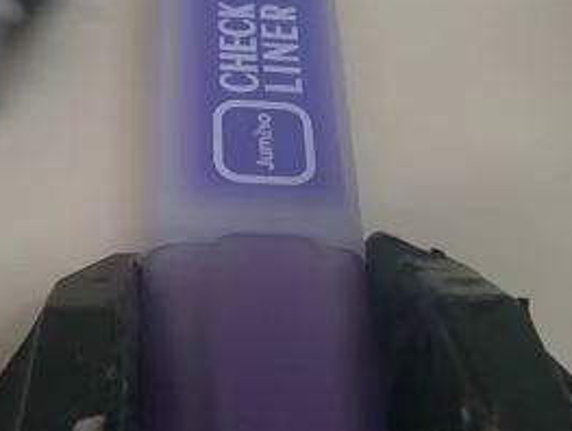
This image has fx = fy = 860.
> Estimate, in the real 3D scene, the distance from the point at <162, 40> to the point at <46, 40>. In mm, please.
As the crow flies, the point at <162, 40> to the point at <46, 40> is 30 millimetres.
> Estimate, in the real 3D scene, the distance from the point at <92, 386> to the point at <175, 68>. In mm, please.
As the crow flies, the point at <92, 386> to the point at <175, 68> is 49 millimetres.
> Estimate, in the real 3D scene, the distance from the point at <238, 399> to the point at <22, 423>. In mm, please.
As the crow flies, the point at <238, 399> to the point at <22, 423> is 23 millimetres.
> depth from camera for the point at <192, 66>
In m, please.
The estimated depth of the point at <192, 66> from the camera is 0.104 metres.
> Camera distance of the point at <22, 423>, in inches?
Along the camera's viewing axis, the point at <22, 423> is 2.5 inches out.
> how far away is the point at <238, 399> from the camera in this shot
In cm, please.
In this image, the depth of the point at <238, 399> is roughly 8.0 centimetres.
